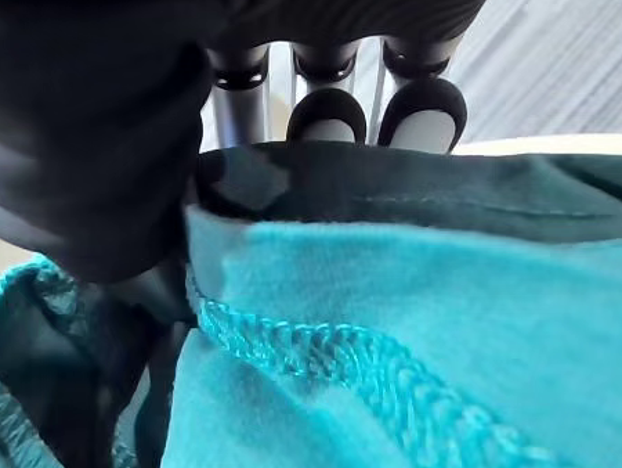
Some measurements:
For the point at (x=214, y=51) versus the point at (x=143, y=175), the deeper object is the point at (x=214, y=51).
The teal cloth @ (x=423, y=374) and the point at (x=383, y=267) sit about 0.016 m from each other.
The teal cloth @ (x=423, y=374) is at a depth of 0.061 m.
As far as I can tell, the point at (x=195, y=200) is 0.071 m from the camera.
The distance of the point at (x=31, y=373) from the point at (x=452, y=355) is about 0.073 m.
Measured from the camera, the point at (x=383, y=267) is 0.064 m away.
